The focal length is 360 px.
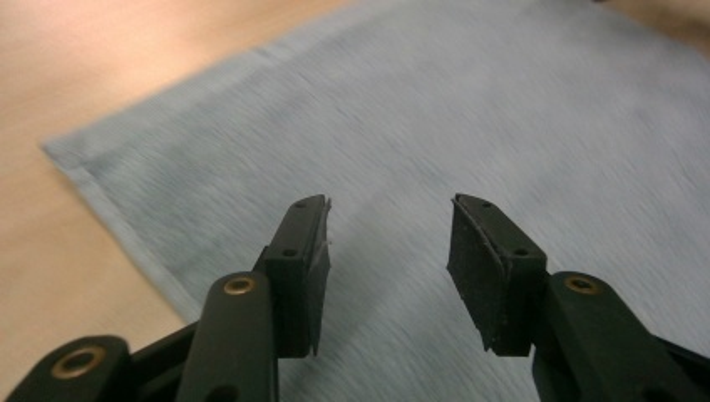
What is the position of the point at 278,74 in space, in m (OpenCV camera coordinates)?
(-0.040, -0.067, 0.191)

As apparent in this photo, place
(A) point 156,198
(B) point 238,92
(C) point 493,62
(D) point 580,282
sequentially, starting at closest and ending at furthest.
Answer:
(D) point 580,282, (A) point 156,198, (B) point 238,92, (C) point 493,62

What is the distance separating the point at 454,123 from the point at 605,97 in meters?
0.12

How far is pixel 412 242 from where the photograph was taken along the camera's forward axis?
155 millimetres

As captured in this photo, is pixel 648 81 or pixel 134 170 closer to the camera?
pixel 134 170

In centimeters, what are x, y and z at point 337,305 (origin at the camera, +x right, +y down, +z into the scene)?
(-0.7, 3.9, 13.5)

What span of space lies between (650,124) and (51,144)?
319 millimetres

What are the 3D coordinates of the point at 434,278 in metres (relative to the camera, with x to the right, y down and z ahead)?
(0.032, 0.031, 0.148)

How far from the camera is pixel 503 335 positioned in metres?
0.08

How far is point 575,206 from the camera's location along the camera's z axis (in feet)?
0.59

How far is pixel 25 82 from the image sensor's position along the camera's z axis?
0.16 metres

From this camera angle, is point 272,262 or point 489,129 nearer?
point 272,262

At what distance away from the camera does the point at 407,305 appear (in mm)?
140

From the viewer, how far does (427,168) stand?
176mm

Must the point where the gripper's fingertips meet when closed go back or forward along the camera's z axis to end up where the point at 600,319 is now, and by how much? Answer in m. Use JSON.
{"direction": "back", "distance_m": 0.054}

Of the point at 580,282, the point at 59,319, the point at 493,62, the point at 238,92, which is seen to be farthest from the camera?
the point at 493,62

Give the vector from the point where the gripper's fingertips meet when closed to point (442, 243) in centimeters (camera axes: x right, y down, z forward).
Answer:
(2.8, 1.1, 4.3)

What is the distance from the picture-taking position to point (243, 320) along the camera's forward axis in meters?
0.06

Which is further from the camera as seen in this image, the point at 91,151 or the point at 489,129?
the point at 489,129

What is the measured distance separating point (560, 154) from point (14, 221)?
0.809ft

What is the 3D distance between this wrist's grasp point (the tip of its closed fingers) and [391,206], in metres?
0.05

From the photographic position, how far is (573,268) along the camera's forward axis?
16.2 cm

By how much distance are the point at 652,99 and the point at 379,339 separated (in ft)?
0.81

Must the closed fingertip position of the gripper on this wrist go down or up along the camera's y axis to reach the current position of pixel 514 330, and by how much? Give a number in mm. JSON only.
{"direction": "down", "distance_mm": 19}

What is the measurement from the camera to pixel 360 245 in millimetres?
149

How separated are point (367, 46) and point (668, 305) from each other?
20.0 centimetres
